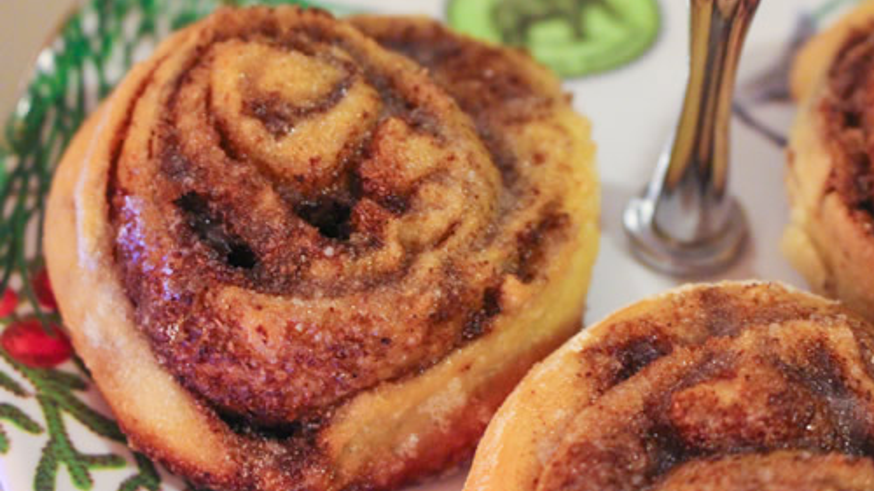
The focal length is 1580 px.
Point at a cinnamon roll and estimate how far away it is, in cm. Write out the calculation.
Location: (319, 248)
Edges: (67, 322), (591, 165)
Size in pixels = √((591 − 67)² + (322 − 165)²) = 547 px
Physical size ≈ 8.0 cm
Depth = focal length × physical size / size in pixels = 1580 × 8.0 / 547 = 23.1 cm
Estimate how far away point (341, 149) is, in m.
0.23
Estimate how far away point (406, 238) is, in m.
0.23
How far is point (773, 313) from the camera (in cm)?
22.9
